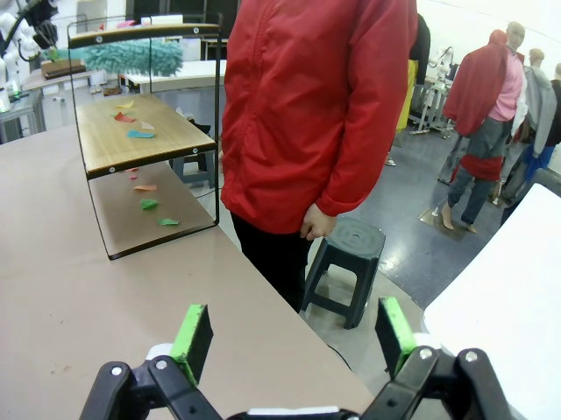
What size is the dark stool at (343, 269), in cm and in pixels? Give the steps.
Actual span ≈ 43.0 cm
Opposite edges: (329, 310), (360, 221)
Span in the image = √((360 - 329)² + (310 - 221)²) = 94 px
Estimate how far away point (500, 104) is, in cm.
164.6
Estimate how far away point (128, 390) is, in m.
0.078
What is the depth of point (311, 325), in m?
1.383
